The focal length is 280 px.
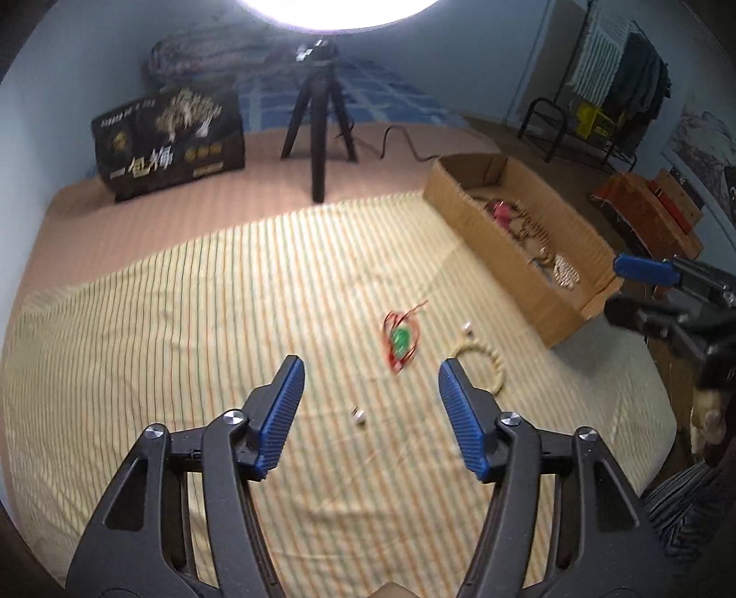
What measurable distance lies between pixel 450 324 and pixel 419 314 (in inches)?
1.24

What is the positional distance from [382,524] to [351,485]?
0.040 meters

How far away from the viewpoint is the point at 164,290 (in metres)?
0.232

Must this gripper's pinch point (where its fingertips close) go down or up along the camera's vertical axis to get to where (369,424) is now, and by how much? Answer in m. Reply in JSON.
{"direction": "down", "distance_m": 0.066}

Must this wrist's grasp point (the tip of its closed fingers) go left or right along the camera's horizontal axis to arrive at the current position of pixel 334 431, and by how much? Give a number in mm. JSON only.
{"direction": "left", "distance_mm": 25}

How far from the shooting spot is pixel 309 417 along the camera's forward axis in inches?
7.60

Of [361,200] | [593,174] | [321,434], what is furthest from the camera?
[593,174]

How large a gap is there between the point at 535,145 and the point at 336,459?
2180mm

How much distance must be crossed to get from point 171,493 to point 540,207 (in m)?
0.478

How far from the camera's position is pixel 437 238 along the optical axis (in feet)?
1.056

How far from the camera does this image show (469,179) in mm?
380

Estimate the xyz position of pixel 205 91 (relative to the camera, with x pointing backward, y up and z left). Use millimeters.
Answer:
(-256, 259, 213)

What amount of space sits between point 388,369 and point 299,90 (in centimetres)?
81.6

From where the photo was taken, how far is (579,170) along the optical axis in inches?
60.97

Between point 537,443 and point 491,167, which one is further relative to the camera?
point 491,167

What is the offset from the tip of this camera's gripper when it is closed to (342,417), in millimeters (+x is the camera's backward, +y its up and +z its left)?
(-67, -60, 19)

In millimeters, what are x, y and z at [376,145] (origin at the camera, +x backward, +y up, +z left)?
(-450, 253, -13)

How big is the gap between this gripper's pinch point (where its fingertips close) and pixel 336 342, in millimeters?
105

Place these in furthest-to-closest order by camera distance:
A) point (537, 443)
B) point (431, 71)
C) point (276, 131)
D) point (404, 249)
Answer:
point (431, 71), point (276, 131), point (404, 249), point (537, 443)

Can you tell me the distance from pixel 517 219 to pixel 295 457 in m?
0.401

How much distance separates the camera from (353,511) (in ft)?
0.511

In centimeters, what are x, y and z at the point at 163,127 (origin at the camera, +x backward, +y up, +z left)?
(-26.1, 22.1, 27.9)

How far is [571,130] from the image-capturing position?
1.358 m

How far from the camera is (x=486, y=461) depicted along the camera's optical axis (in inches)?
2.38

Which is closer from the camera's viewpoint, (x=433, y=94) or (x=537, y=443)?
(x=537, y=443)

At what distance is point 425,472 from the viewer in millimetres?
179
